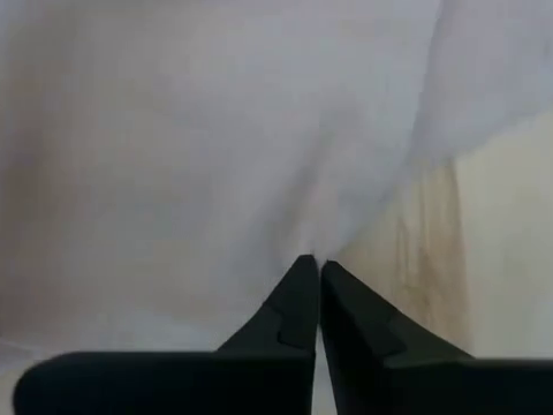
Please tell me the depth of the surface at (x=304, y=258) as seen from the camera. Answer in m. 0.104 m
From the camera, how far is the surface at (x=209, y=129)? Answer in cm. 11.8 cm
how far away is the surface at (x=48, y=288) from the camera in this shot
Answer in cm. 11.7 cm
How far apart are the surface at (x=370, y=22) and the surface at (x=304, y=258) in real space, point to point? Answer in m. 0.079 m
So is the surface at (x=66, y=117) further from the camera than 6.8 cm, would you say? yes
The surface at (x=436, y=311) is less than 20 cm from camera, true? yes
